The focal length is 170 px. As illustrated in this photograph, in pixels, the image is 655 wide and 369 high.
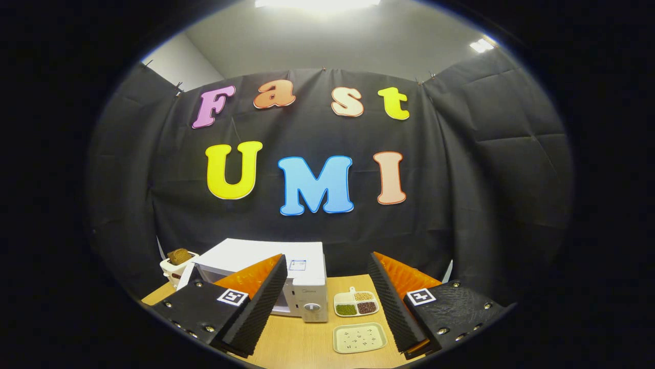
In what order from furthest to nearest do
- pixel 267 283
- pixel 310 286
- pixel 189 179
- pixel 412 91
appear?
1. pixel 412 91
2. pixel 189 179
3. pixel 310 286
4. pixel 267 283

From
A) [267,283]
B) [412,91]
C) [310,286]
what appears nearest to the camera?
[267,283]

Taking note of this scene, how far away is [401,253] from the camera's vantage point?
76.9 centimetres

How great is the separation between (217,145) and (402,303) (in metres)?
0.930

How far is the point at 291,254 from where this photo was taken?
471 mm

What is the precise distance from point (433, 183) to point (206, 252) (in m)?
1.075

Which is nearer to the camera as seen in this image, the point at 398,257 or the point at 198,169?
the point at 198,169

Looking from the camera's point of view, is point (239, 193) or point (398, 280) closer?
point (398, 280)

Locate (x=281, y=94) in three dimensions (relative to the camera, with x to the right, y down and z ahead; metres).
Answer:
(-0.255, -0.582, 0.738)

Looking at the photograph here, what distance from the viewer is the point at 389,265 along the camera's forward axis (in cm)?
11.6

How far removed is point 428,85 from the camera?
0.772 metres

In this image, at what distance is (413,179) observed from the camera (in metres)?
0.798

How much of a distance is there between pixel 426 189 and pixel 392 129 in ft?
1.363

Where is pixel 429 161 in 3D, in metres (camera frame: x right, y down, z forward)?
(0.568, -0.168, 0.782)

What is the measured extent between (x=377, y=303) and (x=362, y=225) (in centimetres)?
42.8

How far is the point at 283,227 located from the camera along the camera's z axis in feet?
2.375

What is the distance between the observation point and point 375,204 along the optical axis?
2.538 feet

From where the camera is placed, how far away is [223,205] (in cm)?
68.5

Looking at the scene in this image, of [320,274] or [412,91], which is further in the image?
[412,91]

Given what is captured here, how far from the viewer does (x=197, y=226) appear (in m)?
0.651

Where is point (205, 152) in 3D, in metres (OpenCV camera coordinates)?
(-0.642, -0.210, 0.670)

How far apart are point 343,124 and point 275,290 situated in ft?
2.693

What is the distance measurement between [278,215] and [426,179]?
2.618 ft
